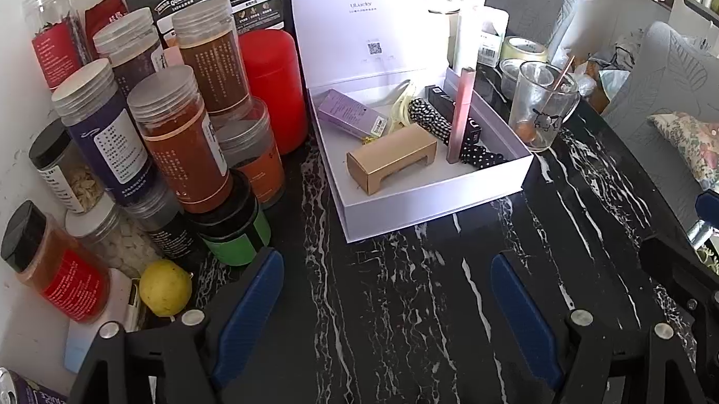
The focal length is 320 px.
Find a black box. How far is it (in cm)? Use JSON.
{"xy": [436, 94], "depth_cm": 47.7}
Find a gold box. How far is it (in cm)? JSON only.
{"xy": [372, 162], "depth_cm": 35.2}
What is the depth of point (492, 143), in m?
0.41
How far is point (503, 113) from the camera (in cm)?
49.7
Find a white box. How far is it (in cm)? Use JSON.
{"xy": [360, 16], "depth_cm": 47.0}
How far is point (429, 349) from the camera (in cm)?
24.5
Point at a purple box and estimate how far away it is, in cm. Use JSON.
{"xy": [363, 122], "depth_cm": 42.7}
